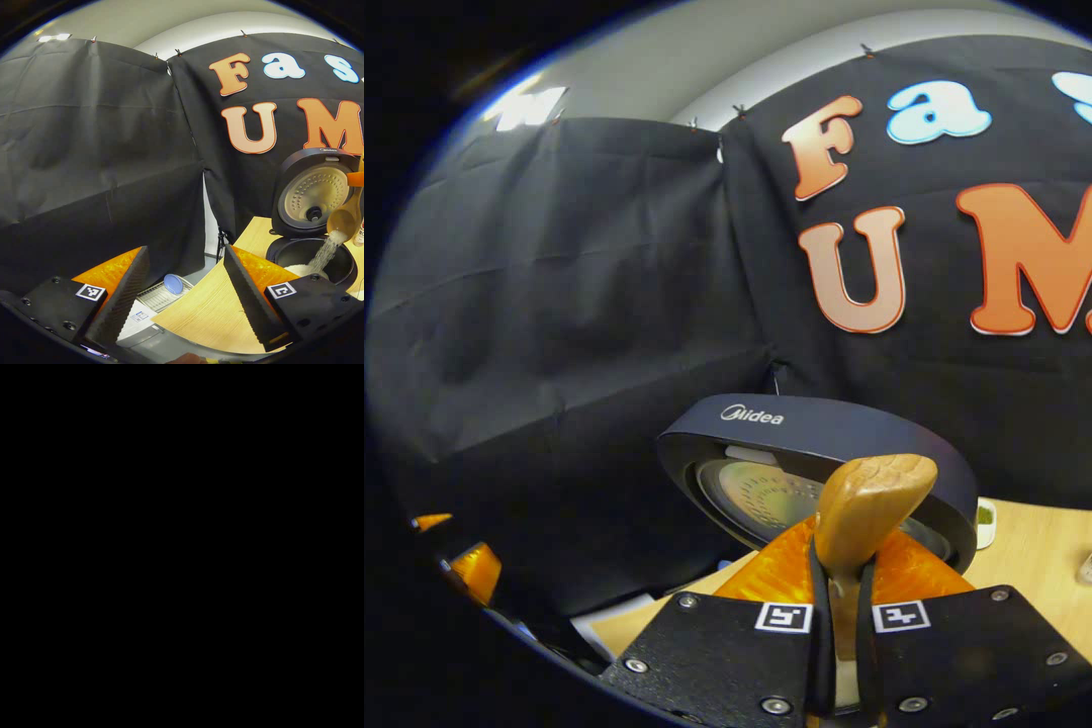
What's the camera-distance offset of pixel (x=968, y=420) beyond pixel (x=1020, y=282)?
about 5.8 inches
How much distance separates the camera from pixel (x=841, y=541)?
about 3.3 inches
Determine whether pixel (x=680, y=181) is positioned at a distance of less than 80 inches from the camera. Write 1 for yes and 0 for no.
1
